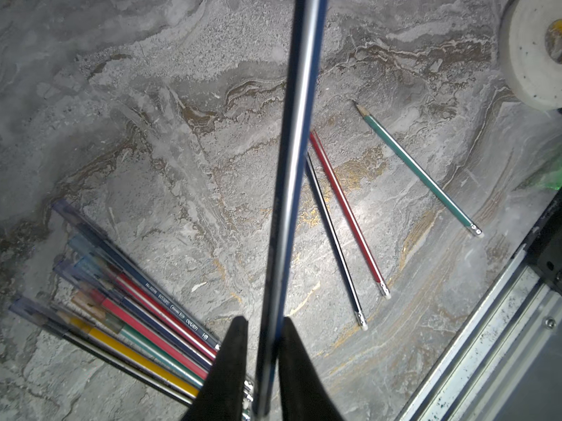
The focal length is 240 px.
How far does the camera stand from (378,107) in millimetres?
229

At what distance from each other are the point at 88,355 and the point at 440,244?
346mm

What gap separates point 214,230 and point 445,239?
23.2 cm

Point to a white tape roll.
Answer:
(546,55)

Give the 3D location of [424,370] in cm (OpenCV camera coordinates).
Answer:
(14.8, 15.5, 26.4)

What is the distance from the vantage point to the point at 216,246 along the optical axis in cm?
21.1

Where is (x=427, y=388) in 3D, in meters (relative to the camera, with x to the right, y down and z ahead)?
(0.151, 0.173, 0.265)

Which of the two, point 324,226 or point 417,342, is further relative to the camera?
point 417,342

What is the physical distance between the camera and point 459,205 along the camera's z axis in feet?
0.84

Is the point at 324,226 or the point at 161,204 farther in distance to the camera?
the point at 324,226

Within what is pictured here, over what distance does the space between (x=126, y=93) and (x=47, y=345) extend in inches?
8.36

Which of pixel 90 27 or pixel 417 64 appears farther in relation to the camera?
pixel 417 64

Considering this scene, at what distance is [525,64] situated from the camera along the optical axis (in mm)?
245

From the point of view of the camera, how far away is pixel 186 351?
210 millimetres

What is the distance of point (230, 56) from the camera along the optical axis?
199 millimetres

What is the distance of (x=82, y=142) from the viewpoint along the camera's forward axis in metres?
0.18

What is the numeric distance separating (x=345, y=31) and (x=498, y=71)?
0.17 metres

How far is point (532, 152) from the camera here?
0.875ft

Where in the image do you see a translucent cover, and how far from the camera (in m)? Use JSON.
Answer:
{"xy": [78, 221], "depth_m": 0.186}

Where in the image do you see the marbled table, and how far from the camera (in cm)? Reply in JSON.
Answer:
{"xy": [151, 108], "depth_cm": 19.0}
